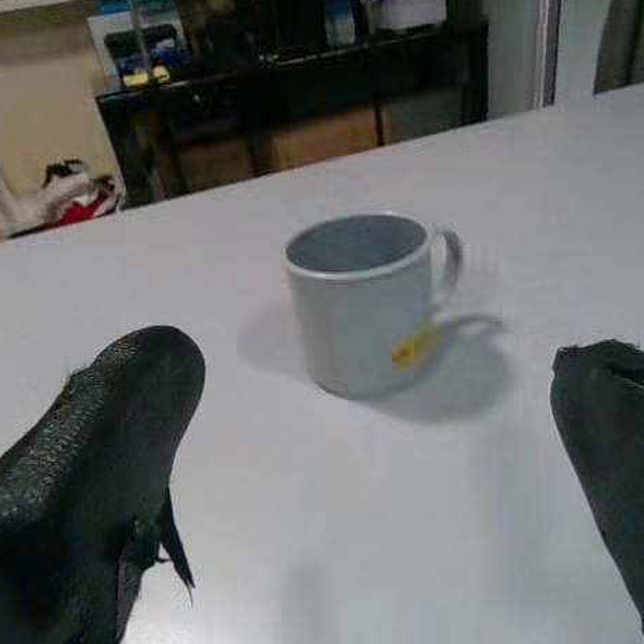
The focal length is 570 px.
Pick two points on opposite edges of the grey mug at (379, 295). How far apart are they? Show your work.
Real size ≈ 9.8 cm
Edge pixels: (363, 213), (398, 389)
Apparent size = √((398 − 363)² + (389 − 213)²) = 179 px
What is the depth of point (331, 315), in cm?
26.9
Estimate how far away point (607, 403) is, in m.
0.082
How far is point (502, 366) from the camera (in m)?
0.310
